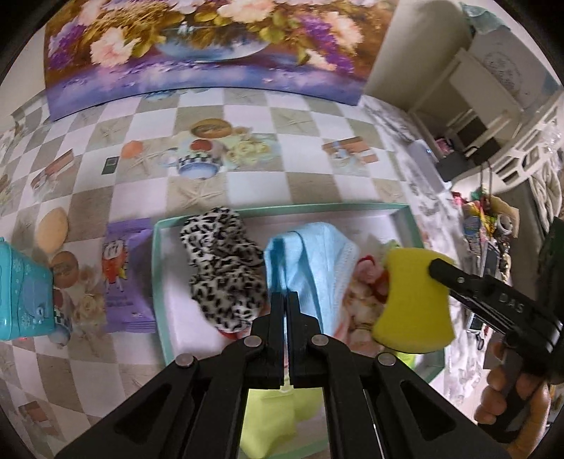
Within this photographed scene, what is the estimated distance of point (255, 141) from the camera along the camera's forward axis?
24.5cm

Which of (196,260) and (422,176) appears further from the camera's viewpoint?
(422,176)

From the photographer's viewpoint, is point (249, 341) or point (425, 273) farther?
point (425, 273)

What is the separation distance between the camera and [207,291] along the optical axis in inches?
4.69

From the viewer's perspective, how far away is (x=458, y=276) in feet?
0.438

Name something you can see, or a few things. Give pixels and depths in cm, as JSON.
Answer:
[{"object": "blue face mask", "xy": [314, 261], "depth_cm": 12.5}, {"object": "tray", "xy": [159, 282], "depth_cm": 15.0}]

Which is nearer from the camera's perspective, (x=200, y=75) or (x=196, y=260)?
(x=196, y=260)

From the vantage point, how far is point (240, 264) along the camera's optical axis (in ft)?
0.485

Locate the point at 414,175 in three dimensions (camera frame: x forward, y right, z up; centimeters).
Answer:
(32.8, 24.3, 12.3)

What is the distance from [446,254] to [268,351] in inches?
14.21

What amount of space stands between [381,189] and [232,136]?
0.218 meters

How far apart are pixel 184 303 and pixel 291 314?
0.113 m

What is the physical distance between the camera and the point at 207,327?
16.7 centimetres

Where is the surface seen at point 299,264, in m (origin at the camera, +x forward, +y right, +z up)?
(0.125, 0.011, -0.013)

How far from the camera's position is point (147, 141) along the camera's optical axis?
0.206 m

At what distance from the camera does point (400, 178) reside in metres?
0.309

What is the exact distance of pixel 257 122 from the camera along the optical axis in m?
0.258

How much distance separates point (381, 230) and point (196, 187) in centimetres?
22.4
